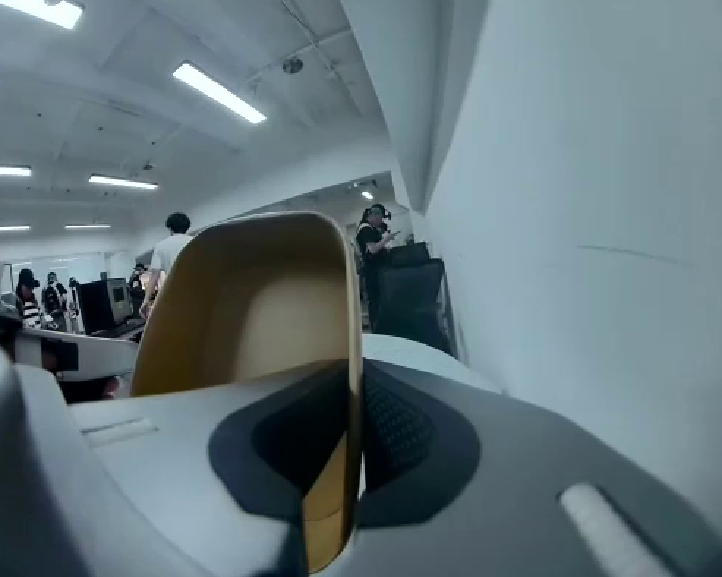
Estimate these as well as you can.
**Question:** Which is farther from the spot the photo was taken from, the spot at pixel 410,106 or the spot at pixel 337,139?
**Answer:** The spot at pixel 337,139.

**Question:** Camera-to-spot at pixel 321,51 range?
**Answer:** 1.39 m.

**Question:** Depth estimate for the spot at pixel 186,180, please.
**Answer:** 3.63 m.

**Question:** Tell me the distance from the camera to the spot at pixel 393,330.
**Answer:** 1.63 m.

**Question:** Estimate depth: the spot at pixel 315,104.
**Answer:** 2.42 m.

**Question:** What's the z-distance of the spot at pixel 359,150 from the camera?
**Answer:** 2.88 m.

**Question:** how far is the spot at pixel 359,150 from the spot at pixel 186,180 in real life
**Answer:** 3.84 m.

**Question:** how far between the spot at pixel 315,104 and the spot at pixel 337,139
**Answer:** 0.64 m.

